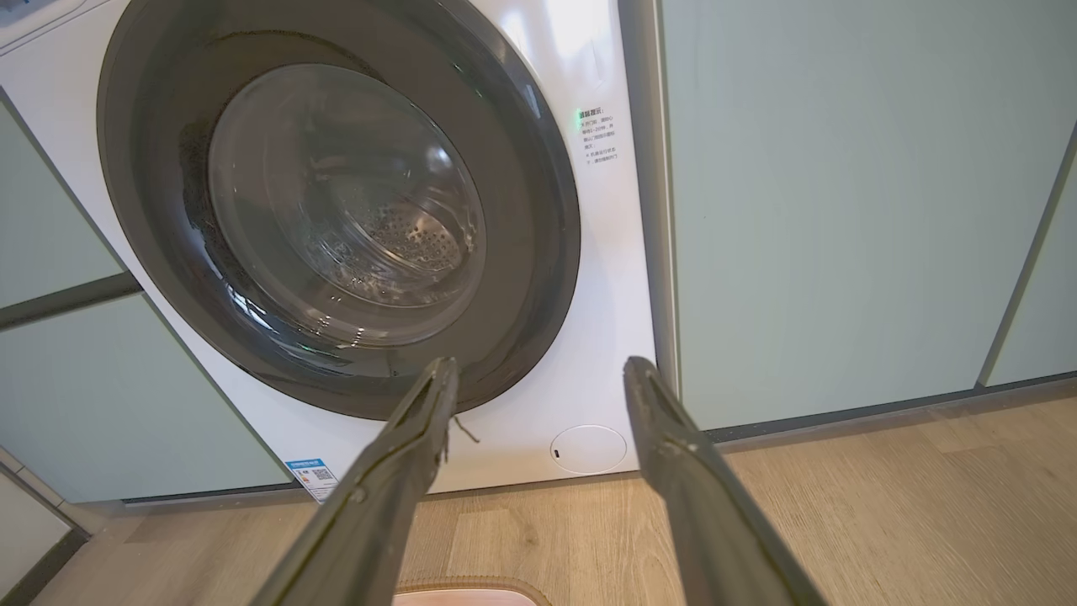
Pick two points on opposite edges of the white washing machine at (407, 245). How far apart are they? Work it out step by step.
Actual span: about 60.5 cm
Edges: (112, 245), (643, 245)
Apparent span = 643 - 112 = 531 px
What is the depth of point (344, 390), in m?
0.516
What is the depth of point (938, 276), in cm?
46.7
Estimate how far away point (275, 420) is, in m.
0.596
